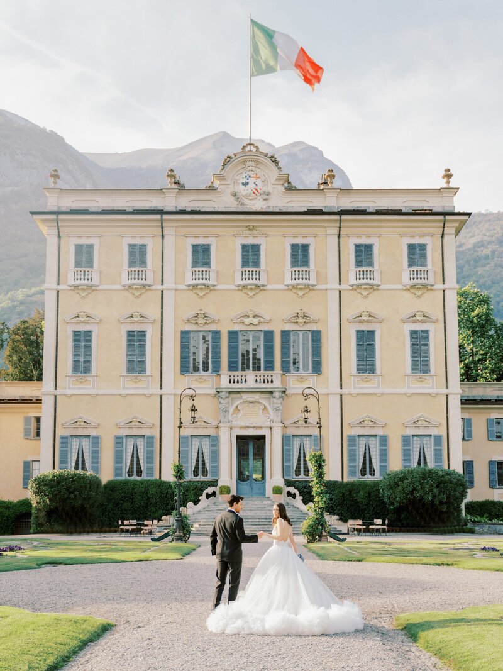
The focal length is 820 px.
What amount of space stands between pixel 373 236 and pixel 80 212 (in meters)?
14.0

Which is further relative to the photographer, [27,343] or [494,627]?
[27,343]

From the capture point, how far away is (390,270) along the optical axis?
3925cm

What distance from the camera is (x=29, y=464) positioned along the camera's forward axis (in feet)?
133

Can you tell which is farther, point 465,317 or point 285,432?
point 465,317

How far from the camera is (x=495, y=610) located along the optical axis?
13.6 m

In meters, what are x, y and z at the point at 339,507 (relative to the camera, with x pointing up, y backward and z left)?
(-7.67, -36.69, -3.90)

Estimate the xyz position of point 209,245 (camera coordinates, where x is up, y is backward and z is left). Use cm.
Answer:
(429, -3931, 199)

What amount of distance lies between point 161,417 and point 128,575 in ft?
63.6

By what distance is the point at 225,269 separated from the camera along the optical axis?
39.2m

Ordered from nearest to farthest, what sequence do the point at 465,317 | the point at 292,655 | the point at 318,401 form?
the point at 292,655 → the point at 318,401 → the point at 465,317

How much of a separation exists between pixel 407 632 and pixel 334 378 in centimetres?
2601

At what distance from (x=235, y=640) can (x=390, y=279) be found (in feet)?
96.5

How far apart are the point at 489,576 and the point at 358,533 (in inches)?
621

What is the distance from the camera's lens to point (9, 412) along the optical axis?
4103cm

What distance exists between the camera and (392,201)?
39812 millimetres

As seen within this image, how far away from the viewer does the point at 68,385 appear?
3828cm

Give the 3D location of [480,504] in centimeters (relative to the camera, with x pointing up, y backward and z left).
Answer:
(-820, -4012, -1115)

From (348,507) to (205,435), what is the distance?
23.7 feet

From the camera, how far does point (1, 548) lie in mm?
25281

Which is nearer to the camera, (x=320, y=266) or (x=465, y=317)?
(x=320, y=266)

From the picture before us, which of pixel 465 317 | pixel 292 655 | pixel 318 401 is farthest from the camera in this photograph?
pixel 465 317

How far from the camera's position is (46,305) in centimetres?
3844
